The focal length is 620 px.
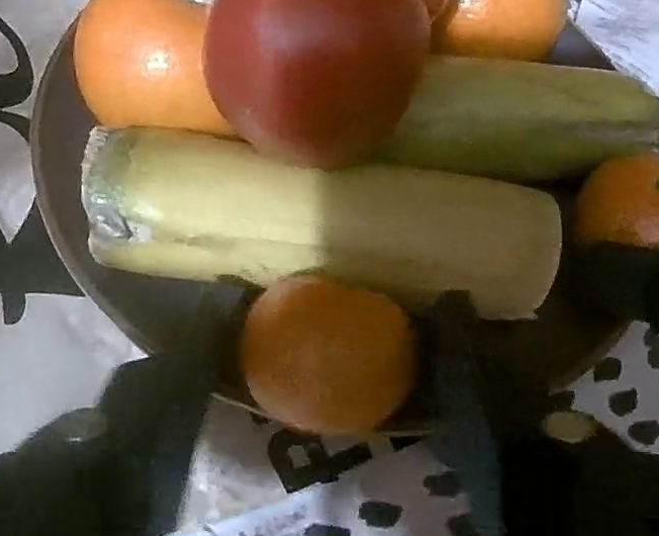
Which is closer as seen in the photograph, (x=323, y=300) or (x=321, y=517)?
(x=323, y=300)

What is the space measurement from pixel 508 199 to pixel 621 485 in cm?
8.6

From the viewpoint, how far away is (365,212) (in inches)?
5.26

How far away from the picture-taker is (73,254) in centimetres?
13.7

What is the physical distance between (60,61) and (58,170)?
4.1 centimetres

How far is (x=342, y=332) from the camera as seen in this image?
0.11 metres

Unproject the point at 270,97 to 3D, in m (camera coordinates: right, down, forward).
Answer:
(-0.011, -0.031, 0.109)

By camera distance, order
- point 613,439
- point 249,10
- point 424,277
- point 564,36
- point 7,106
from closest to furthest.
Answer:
1. point 613,439
2. point 249,10
3. point 424,277
4. point 7,106
5. point 564,36

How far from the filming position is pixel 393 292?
137 mm

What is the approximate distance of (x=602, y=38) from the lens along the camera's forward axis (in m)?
0.24

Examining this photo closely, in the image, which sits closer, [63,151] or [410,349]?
[410,349]

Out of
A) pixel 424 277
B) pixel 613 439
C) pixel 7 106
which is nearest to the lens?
pixel 613 439

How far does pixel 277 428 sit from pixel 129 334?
4.3cm

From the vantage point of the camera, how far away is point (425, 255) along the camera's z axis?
0.444ft

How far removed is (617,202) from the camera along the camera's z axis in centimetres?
14.1

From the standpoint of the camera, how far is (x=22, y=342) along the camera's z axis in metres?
0.14

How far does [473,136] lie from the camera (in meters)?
0.15

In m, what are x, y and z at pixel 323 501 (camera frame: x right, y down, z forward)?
(-0.001, 0.056, 0.142)

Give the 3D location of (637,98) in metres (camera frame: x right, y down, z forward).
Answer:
(0.090, -0.046, 0.160)

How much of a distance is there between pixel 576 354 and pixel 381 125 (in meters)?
0.08

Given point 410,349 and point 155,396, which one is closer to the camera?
point 155,396

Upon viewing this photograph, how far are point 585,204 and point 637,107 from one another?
0.129 ft

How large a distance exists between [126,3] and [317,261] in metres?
0.08
